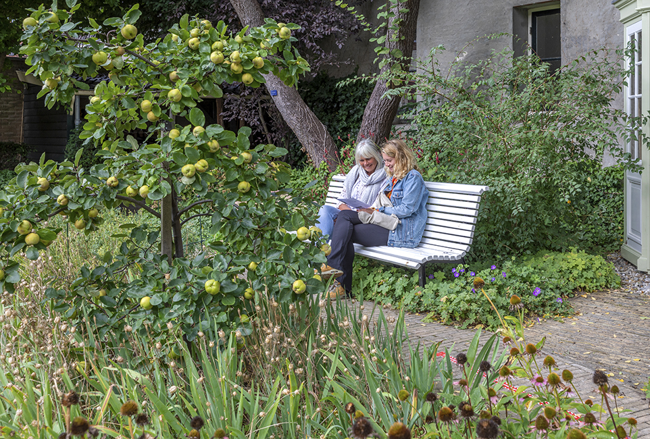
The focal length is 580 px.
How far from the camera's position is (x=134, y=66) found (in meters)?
2.44

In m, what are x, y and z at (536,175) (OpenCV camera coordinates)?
(1.95, -0.41, 5.30)

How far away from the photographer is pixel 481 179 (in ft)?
18.0

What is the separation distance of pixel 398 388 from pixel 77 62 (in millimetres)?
1802

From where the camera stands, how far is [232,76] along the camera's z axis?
2369mm

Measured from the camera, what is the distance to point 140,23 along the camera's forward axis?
523 inches

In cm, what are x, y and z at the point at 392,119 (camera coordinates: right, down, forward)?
(100, -147, 848)

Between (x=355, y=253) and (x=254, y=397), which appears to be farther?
(x=355, y=253)

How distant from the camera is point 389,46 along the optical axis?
7910 mm

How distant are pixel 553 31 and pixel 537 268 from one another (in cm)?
654

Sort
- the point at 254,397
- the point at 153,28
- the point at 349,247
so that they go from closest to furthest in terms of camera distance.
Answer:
1. the point at 254,397
2. the point at 349,247
3. the point at 153,28

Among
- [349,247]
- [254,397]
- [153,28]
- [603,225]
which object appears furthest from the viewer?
[153,28]

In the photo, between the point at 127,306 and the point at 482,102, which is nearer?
the point at 127,306

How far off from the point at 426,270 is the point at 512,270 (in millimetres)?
863

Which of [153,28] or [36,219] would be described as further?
[153,28]

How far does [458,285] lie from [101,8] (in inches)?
446

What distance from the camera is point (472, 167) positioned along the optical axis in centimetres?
575

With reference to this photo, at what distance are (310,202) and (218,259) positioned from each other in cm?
48

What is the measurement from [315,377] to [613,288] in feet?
12.5

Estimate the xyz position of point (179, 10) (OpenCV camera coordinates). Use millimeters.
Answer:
(-3017, -4332, 11922)

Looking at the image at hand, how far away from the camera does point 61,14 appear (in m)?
2.30

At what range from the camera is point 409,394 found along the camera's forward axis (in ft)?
6.24

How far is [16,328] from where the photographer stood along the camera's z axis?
2666 millimetres
